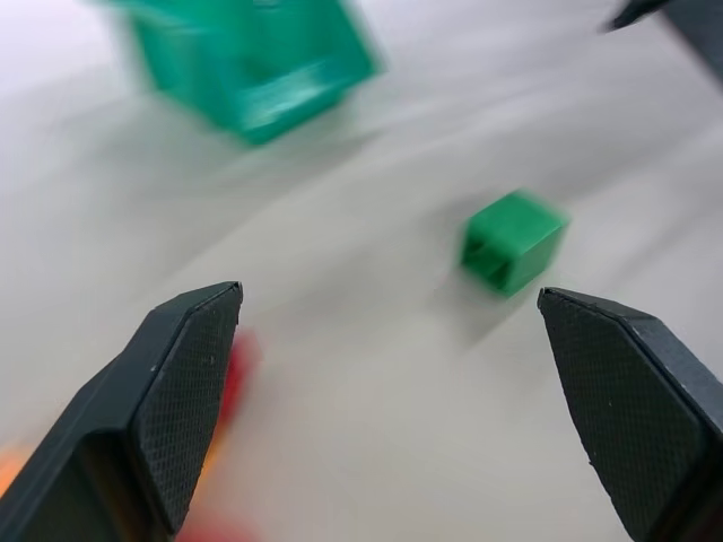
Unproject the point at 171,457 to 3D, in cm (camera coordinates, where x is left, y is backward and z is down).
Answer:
(2.8, -6.5, 2.7)

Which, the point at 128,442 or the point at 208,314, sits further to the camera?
the point at 208,314

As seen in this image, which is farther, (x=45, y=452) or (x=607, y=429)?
(x=607, y=429)

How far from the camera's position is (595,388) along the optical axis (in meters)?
0.080

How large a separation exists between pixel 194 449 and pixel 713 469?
0.075 m

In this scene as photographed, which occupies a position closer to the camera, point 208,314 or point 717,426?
point 717,426

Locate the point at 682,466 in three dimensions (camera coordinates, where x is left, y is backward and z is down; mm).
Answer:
(-44, -60, 27)

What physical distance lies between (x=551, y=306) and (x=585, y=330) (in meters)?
0.015

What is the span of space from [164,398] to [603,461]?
0.073 meters

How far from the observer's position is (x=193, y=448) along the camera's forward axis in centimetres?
7.2

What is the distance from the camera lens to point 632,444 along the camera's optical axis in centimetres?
7.0

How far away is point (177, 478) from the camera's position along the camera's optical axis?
67 millimetres

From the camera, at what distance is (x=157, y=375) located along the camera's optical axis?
0.063 meters

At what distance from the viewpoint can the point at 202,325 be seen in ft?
0.257

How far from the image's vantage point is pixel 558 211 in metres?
0.246

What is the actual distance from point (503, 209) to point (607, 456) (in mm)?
154

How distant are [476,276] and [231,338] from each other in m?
0.148

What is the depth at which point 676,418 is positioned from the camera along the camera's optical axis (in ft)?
0.203

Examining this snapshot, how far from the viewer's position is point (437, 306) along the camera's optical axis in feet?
0.671

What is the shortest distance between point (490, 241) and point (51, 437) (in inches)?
7.17

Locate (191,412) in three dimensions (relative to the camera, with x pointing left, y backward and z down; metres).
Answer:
(0.027, -0.071, 0.023)
